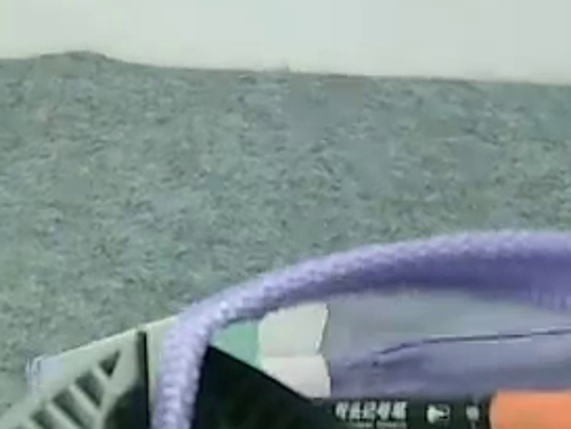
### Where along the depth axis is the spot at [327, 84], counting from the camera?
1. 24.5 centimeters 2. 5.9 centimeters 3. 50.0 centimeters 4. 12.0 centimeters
3. 50.0 centimeters

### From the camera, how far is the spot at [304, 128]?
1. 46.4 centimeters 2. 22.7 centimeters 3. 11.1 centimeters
1. 46.4 centimeters

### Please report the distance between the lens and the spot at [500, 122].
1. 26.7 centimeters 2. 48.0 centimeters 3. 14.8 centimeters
2. 48.0 centimeters

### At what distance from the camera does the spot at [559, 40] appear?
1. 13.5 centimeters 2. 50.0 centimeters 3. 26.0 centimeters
2. 50.0 centimeters

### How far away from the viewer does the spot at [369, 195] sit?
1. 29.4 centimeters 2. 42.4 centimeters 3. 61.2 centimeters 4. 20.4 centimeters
2. 42.4 centimeters

